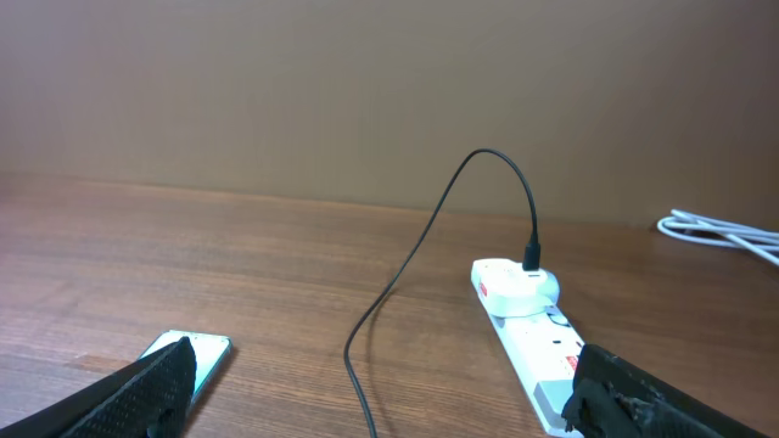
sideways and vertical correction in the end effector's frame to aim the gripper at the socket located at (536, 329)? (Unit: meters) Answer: right: 0.130 metres; down: 0.159 metres
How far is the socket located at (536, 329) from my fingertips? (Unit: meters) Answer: 0.287 metres
